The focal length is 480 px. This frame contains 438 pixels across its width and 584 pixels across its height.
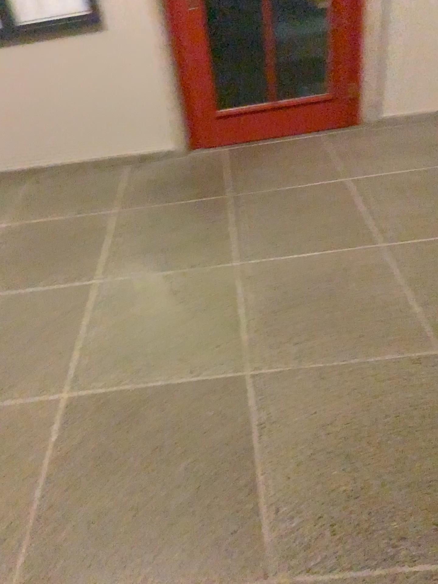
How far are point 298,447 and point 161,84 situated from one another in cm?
251

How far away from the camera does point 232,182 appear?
9.70ft

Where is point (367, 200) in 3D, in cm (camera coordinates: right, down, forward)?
(80, -46, 259)

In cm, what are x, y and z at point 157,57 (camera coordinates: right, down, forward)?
(-38, -144, 303)

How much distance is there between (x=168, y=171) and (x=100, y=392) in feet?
6.07

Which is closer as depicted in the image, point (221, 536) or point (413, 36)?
point (221, 536)

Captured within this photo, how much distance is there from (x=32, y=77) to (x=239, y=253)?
1.85 meters

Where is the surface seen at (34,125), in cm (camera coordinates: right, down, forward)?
(-123, -107, 322)

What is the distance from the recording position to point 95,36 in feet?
9.61

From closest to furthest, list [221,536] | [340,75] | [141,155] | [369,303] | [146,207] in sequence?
[221,536] → [369,303] → [146,207] → [340,75] → [141,155]

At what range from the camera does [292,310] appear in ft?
6.52

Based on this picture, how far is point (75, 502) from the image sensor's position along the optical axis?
1447mm

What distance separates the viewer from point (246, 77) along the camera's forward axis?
10.3 ft

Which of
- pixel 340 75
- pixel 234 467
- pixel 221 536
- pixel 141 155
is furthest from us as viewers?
pixel 141 155

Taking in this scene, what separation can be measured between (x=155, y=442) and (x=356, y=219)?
1.53 meters

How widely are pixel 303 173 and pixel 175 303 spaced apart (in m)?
1.32

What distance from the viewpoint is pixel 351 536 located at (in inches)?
49.9

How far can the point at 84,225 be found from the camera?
2.78 metres

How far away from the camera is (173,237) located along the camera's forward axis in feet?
8.37

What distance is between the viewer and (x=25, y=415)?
1744 millimetres

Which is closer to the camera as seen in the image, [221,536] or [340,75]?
[221,536]

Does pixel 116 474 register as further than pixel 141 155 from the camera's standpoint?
No

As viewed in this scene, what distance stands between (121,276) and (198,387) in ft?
2.73
